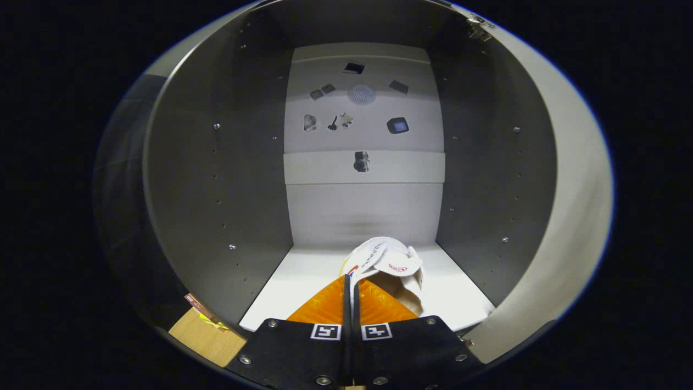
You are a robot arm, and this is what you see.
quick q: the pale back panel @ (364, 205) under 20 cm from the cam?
no
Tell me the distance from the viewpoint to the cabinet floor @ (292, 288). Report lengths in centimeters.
24.0 cm
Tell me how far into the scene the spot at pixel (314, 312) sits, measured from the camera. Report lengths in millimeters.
83 mm
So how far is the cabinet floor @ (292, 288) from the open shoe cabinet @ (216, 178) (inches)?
8.4 in
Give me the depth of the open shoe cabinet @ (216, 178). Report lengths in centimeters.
16.6 cm
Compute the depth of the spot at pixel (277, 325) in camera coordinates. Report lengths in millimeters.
59 mm
